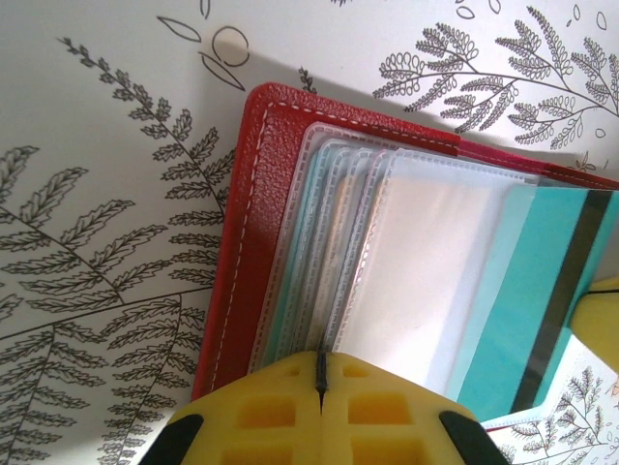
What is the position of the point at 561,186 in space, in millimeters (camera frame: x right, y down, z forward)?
(75, -14, 113)

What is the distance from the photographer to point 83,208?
7.1 cm

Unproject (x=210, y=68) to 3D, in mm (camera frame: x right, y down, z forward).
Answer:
(-20, -32, 73)

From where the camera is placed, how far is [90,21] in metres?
0.063

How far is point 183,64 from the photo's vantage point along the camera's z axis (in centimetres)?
7.1

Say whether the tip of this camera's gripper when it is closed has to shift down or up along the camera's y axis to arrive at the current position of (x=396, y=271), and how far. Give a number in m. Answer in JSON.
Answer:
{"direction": "up", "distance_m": 0.025}

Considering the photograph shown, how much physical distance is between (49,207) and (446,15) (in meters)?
0.098

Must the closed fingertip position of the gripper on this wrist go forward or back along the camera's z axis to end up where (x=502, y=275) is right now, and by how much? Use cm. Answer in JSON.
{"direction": "forward", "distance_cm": 2.1}

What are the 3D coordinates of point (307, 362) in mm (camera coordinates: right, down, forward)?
(-1, 29, 84)

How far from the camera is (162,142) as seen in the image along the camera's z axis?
73 mm

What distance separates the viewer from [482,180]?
98 millimetres

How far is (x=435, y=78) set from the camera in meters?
0.097

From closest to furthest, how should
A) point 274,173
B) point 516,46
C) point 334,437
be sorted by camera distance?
point 334,437 < point 274,173 < point 516,46

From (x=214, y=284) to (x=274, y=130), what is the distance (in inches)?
1.44

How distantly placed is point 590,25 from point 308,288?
0.119 meters

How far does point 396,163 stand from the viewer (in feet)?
0.275

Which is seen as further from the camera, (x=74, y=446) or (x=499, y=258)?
(x=499, y=258)

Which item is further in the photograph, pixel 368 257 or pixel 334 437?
pixel 368 257

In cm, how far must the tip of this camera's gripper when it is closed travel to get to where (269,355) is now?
1.3

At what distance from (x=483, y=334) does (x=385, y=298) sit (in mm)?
46

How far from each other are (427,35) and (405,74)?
11 mm

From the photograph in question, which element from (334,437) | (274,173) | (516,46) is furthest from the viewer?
(516,46)

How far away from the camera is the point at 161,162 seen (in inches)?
2.92

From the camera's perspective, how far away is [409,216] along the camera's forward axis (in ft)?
0.299

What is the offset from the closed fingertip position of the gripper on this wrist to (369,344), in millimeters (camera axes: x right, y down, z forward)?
(13, -5, 6)

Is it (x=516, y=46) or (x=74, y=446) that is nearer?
(x=74, y=446)

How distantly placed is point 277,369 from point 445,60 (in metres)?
0.086
